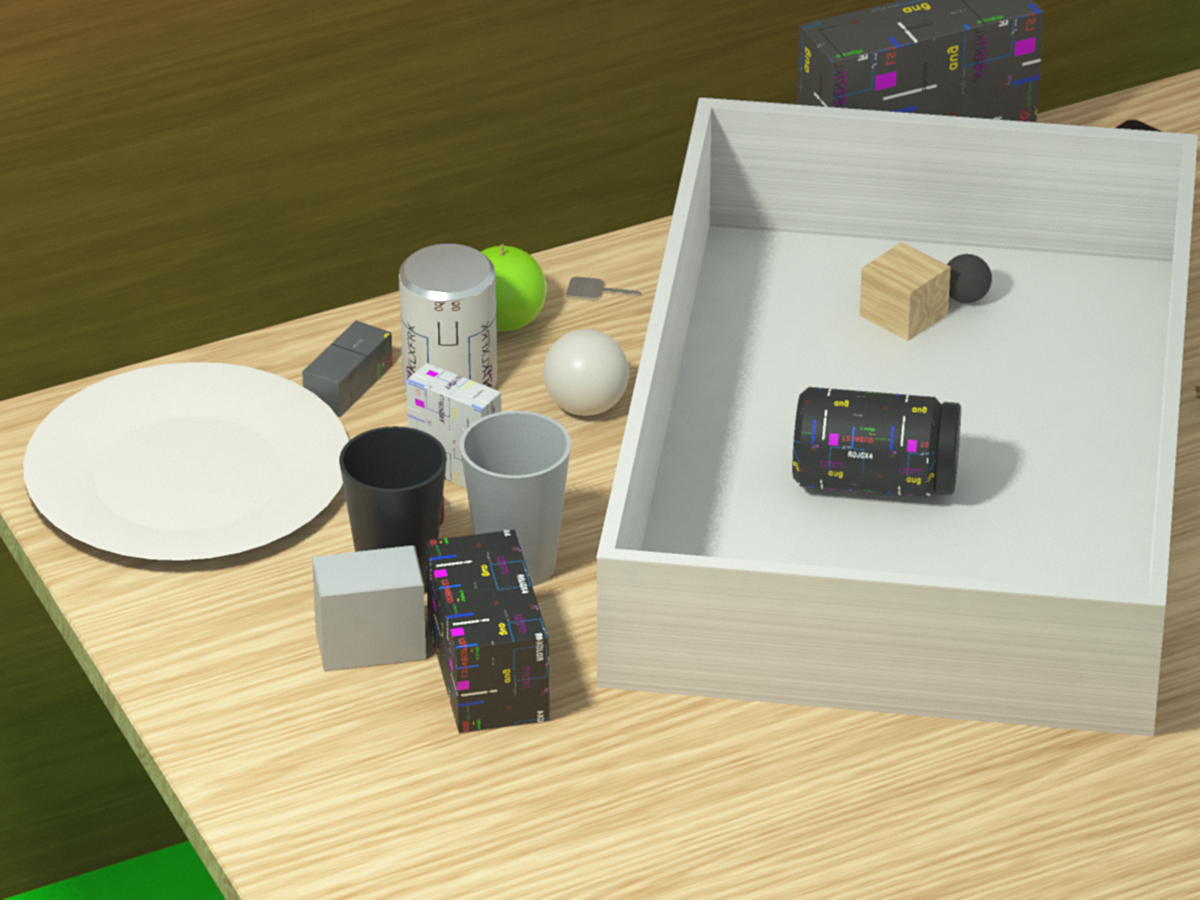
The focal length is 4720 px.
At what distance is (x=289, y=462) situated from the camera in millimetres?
3609

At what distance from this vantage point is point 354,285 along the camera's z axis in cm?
417.5

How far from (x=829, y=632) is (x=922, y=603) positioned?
0.073 m

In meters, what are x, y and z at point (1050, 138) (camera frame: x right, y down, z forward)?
(0.360, -0.249, 3.771)

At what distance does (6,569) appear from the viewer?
4178mm

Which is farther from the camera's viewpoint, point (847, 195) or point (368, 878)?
point (847, 195)

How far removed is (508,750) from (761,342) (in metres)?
0.525

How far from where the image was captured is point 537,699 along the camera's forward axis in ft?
11.026

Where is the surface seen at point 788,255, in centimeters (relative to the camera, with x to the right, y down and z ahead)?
(15.3, -15.8, 383.4)

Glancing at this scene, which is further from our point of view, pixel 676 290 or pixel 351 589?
pixel 676 290

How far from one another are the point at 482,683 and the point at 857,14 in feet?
2.554

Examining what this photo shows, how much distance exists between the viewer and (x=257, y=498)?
140.82 inches

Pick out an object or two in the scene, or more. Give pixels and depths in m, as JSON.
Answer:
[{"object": "can", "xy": [449, 313], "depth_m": 3.614}, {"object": "box", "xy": [349, 366], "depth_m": 3.661}]

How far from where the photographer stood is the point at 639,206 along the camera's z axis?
4.272m

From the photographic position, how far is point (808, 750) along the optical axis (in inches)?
131.90

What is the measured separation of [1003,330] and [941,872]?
639 mm

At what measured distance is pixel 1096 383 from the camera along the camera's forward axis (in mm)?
3694
